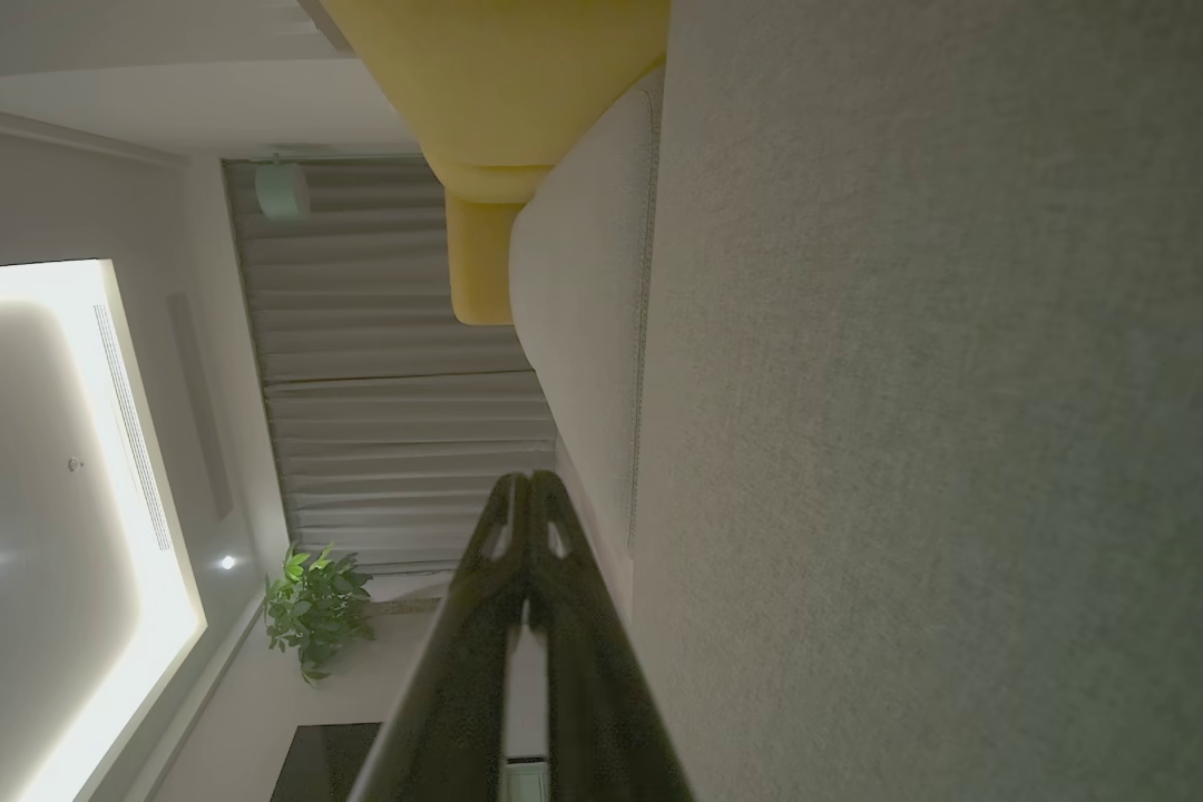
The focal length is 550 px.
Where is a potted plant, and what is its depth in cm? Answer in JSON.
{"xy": [316, 607], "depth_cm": 343.8}
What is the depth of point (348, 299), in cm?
368.1
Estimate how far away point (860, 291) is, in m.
0.162
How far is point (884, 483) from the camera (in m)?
0.155
